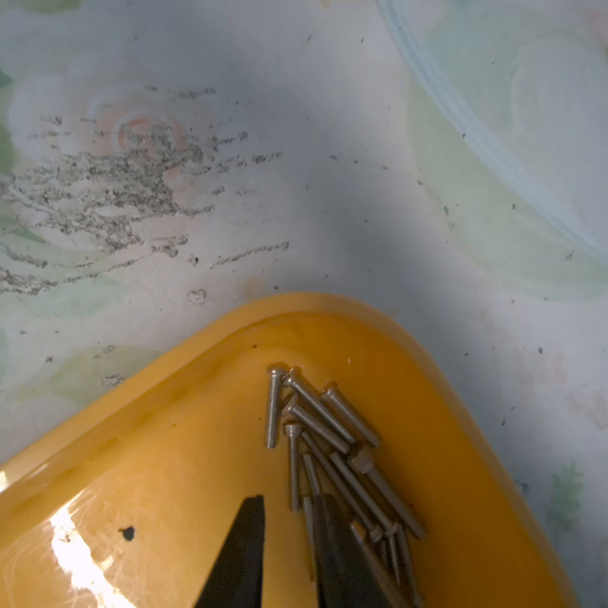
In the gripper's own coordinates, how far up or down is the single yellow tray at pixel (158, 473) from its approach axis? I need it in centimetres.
down: 3.1 centimetres

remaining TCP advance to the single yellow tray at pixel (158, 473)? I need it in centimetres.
3.7 centimetres

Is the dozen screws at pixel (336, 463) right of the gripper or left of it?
right

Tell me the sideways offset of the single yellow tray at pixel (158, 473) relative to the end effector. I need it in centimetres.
left: 5.2 centimetres

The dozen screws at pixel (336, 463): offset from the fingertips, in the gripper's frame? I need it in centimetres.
right: 2.5 centimetres; down: 3.9 centimetres; forward: 5.0 centimetres

